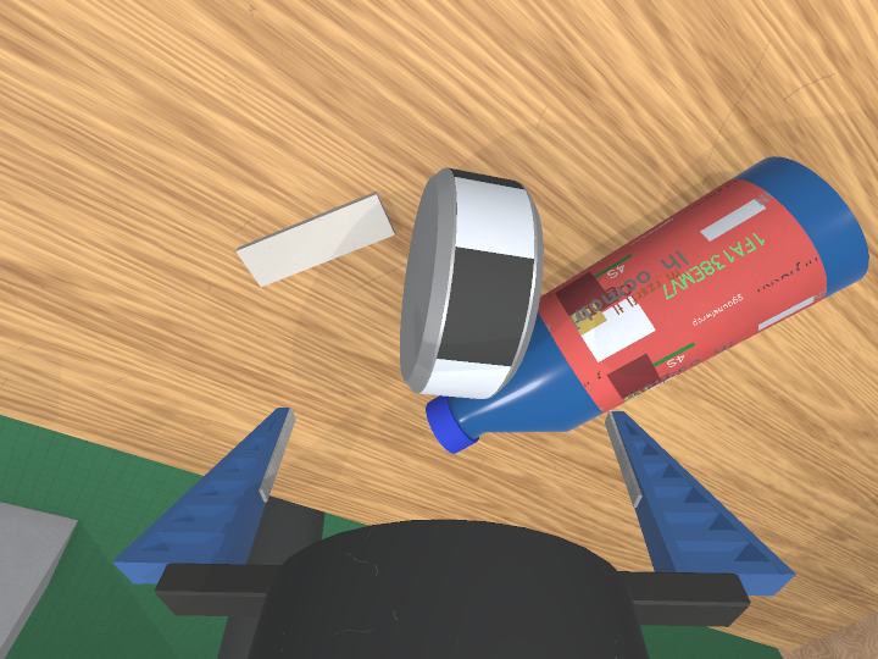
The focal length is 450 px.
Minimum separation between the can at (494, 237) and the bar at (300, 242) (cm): 0.8 cm
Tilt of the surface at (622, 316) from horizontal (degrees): 49 degrees
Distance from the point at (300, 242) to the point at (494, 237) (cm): 10.1 cm
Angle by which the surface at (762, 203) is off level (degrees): 69 degrees
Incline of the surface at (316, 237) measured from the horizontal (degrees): 0 degrees
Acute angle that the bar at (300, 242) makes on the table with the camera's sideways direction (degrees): 20 degrees
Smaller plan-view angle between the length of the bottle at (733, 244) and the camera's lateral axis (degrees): 35 degrees
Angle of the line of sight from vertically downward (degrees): 35 degrees
